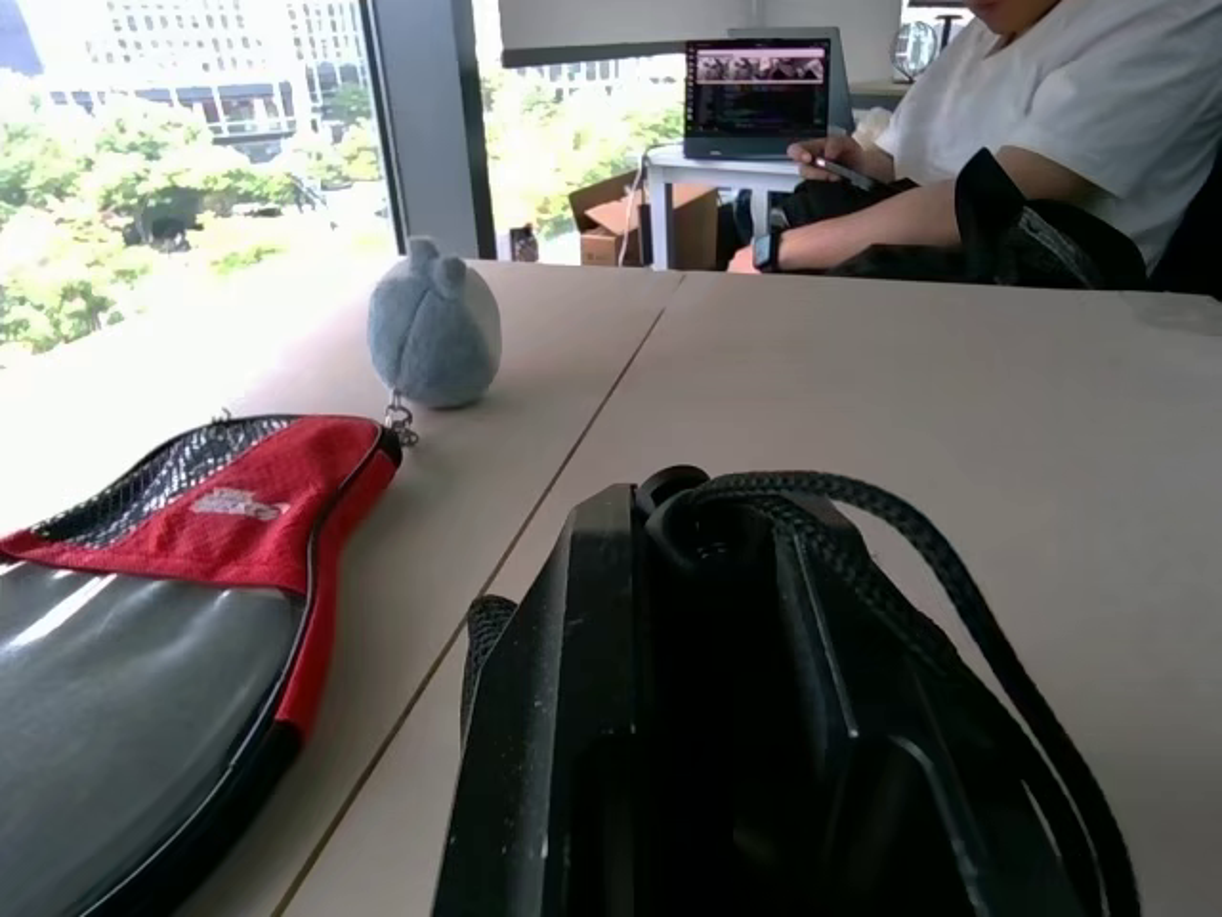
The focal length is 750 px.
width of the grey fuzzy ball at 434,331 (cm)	7.0
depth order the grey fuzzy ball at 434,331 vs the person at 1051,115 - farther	person
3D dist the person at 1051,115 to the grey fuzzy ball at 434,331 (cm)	74.6
